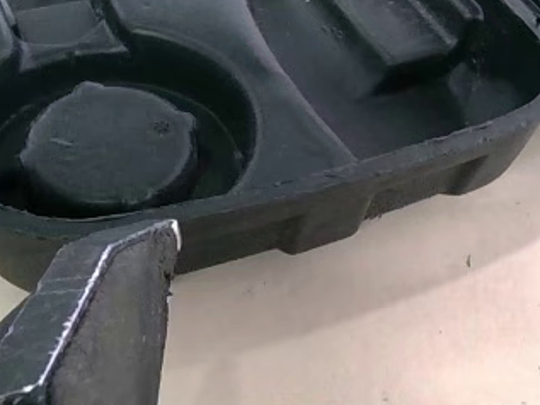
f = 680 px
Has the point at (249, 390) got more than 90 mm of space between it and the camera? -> yes
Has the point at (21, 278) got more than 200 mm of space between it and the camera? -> no
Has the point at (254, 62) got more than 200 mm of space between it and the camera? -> no
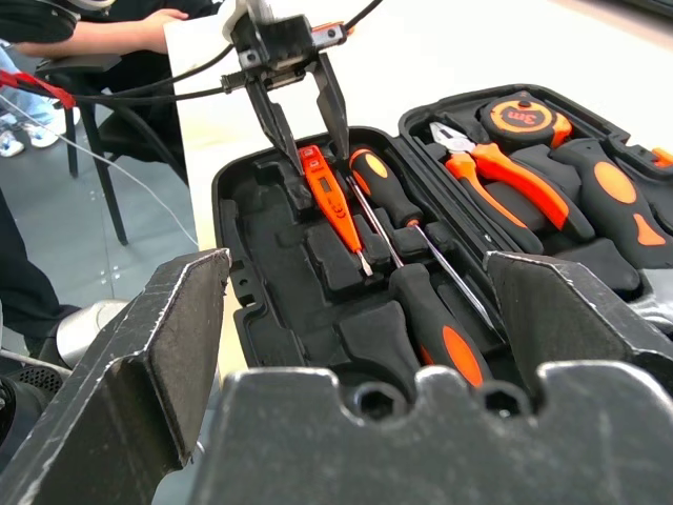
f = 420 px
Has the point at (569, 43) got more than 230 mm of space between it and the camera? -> yes
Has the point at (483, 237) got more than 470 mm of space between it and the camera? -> no
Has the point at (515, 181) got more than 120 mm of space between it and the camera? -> yes
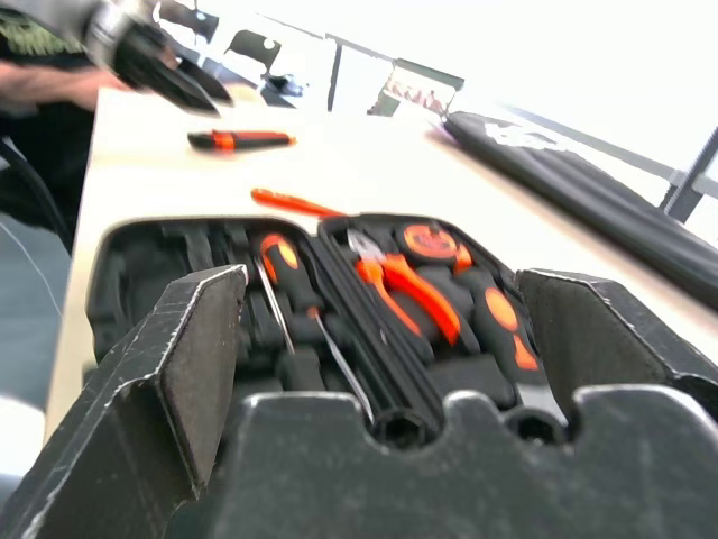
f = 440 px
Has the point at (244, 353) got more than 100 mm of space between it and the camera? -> yes
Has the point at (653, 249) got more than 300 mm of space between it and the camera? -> yes
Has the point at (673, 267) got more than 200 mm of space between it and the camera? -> yes
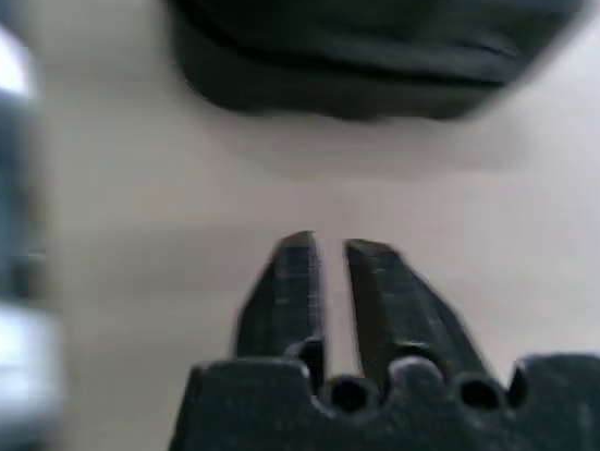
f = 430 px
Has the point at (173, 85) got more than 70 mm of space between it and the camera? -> yes
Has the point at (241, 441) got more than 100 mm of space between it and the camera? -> no
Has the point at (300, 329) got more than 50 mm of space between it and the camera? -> yes
